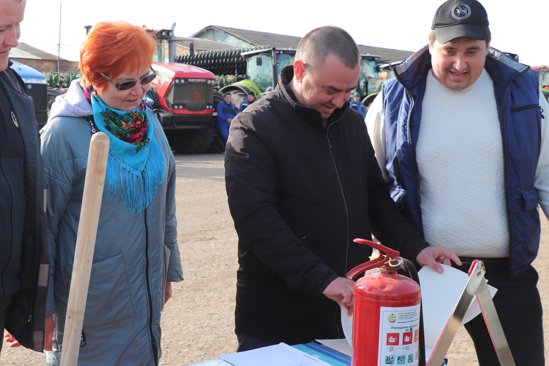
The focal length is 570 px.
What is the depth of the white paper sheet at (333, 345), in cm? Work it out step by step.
Opposite edges: (315, 339), (351, 354)
Real size ~ 12.0 cm
Apparent size = sqrt((351 - 315)**2 + (354 - 339)**2) = 39 px
Depth = focal length * real size / apparent size = 570 * 12.0 / 39 = 175.4 cm
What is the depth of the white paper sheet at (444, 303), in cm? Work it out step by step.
Opposite edges: (419, 269), (428, 359)
Real size ~ 24.2 cm
Apparent size = sqrt((428 - 419)**2 + (359 - 269)**2) = 90 px
Depth = focal length * real size / apparent size = 570 * 24.2 / 90 = 153.3 cm
